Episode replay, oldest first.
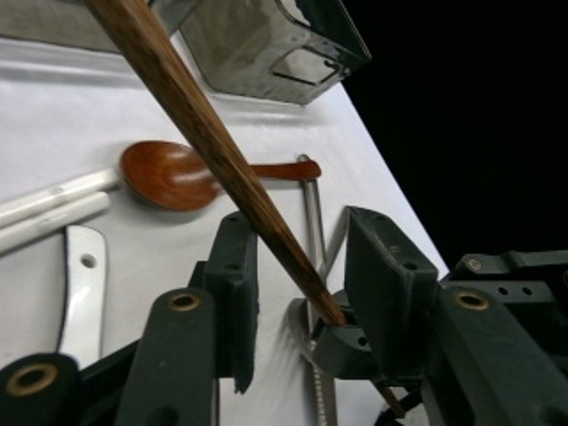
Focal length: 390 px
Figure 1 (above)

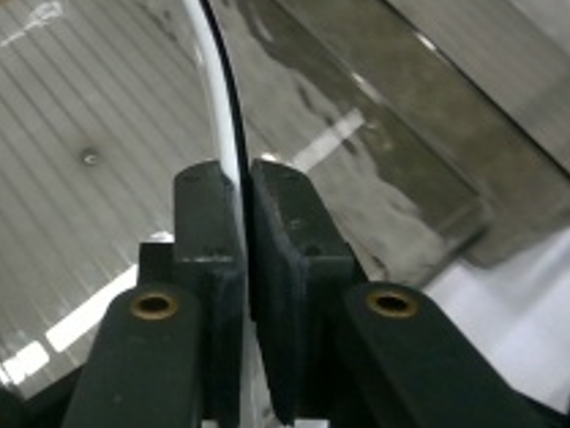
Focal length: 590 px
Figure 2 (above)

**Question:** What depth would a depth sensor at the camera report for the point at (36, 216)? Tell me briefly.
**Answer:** The point at (36, 216) sits 241 mm from the camera.

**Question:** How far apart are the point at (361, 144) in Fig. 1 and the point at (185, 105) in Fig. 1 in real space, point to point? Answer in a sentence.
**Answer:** The 3D distance between the point at (361, 144) in Fig. 1 and the point at (185, 105) in Fig. 1 comes to 414 mm.

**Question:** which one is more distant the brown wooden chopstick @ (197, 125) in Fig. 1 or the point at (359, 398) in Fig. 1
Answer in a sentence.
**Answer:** As for the brown wooden chopstick @ (197, 125) in Fig. 1 and the point at (359, 398) in Fig. 1, the farther away is the point at (359, 398) in Fig. 1.

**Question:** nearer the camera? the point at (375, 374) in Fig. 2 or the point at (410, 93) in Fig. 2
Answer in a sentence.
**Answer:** Of the point at (375, 374) in Fig. 2 and the point at (410, 93) in Fig. 2, the one in front from the camera's view is the point at (375, 374) in Fig. 2.

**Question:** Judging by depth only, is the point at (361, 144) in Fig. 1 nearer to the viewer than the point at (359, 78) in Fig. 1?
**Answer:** yes

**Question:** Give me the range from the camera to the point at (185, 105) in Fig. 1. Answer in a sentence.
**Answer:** The distance between the lens and the point at (185, 105) in Fig. 1 is 66 mm.

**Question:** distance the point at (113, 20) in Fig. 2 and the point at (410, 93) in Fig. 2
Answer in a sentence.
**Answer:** Measured point to point, the point at (113, 20) in Fig. 2 and the point at (410, 93) in Fig. 2 are 153 mm apart.

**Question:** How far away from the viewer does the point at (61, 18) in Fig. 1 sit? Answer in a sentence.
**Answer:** The point at (61, 18) in Fig. 1 lies at roughly 173 mm from the camera.

